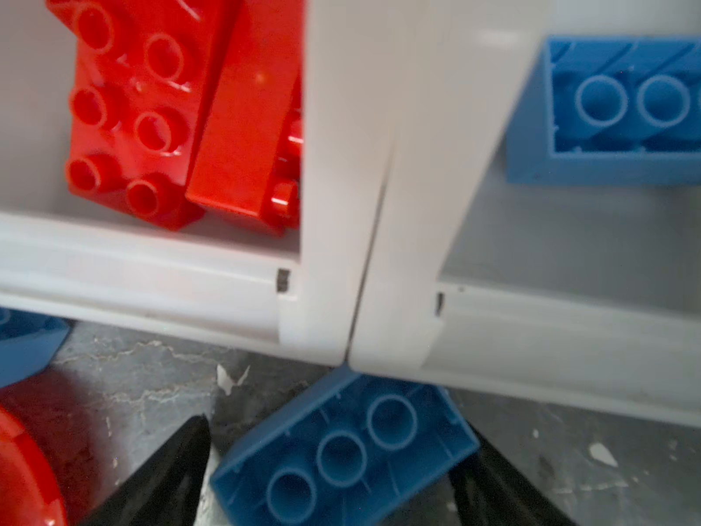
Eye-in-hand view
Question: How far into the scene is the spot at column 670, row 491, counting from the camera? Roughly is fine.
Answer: Roughly 10 cm.

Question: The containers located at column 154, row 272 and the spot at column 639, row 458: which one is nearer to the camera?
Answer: The containers located at column 154, row 272, by the look of it.

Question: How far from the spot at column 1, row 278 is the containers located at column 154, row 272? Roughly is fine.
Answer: Roughly 4 cm.

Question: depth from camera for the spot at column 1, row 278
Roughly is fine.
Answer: 6 cm or so.

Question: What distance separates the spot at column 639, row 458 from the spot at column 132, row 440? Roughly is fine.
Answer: Estimated: 17 cm.

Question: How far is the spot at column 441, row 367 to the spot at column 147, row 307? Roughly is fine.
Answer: The distance is about 7 cm.

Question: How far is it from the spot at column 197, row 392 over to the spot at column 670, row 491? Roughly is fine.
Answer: Estimated: 16 cm.

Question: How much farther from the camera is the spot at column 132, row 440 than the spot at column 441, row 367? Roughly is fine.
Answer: The gap is 3 cm.

